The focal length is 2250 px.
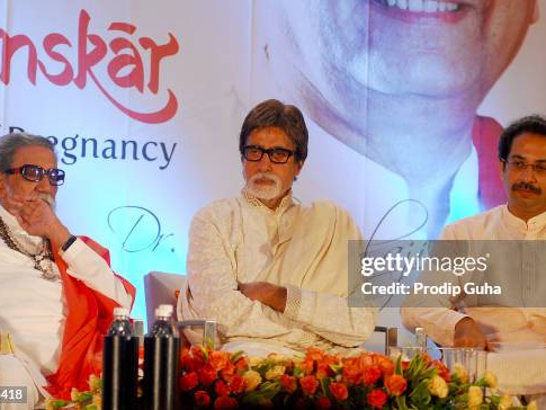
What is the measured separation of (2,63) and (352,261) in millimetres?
1941

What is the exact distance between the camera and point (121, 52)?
10.9 metres

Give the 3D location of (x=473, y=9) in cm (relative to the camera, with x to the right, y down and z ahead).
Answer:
(103, -100, 1150)

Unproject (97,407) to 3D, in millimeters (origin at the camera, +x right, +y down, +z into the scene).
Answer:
(-489, 562, 6259)

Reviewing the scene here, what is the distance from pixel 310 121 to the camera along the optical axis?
11177mm

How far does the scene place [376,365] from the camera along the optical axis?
6.32 m

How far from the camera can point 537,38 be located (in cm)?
1162

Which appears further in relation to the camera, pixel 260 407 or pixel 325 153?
pixel 325 153

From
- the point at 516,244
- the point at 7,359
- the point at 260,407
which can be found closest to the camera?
the point at 260,407

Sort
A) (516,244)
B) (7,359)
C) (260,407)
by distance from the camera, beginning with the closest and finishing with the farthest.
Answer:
(260,407), (7,359), (516,244)

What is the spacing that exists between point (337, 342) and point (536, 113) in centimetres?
186

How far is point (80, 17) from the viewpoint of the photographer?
10.9m

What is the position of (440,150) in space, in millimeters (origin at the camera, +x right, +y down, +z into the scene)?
(852, -277, 11411)

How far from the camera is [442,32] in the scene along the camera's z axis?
11.5m

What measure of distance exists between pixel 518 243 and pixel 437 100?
836mm

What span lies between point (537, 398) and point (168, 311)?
480 cm

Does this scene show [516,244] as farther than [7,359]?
Yes

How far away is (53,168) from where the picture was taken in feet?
34.9

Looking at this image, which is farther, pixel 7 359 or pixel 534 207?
pixel 534 207

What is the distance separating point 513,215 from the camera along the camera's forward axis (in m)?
11.4

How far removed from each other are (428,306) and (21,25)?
2.40 meters

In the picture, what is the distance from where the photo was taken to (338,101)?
37.0 feet

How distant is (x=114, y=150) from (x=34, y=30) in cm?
69
